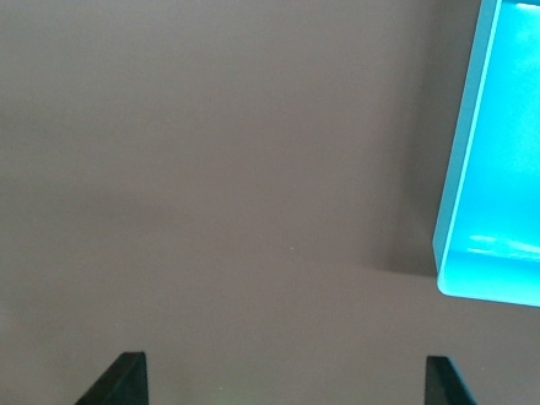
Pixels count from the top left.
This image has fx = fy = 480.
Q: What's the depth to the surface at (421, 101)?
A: approx. 52.8 centimeters
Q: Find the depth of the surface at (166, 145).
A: approx. 59.5 centimeters
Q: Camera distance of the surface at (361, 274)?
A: approx. 60.6 centimeters
